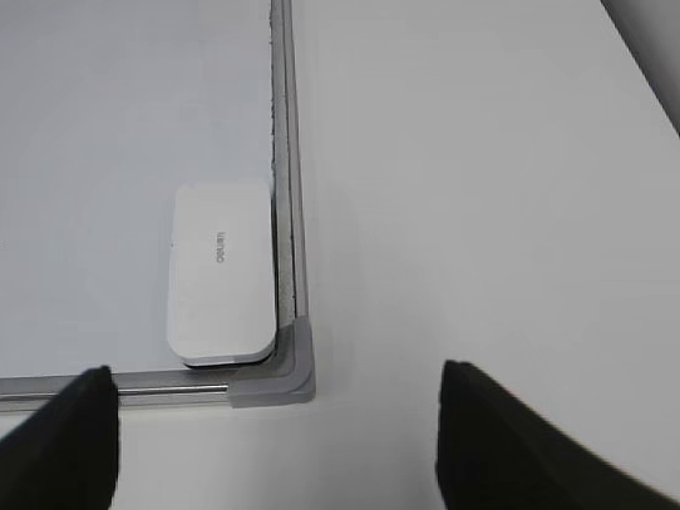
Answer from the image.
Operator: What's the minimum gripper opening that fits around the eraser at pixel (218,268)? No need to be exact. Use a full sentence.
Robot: The physical width of the eraser at pixel (218,268) comes out to 0.06 m.
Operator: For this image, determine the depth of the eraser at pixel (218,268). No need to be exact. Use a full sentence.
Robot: Measured from the camera, the eraser at pixel (218,268) is 0.36 m away.
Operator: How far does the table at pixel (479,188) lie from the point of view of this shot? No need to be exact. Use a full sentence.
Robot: From where the picture was taken, the table at pixel (479,188) is about 0.42 m away.
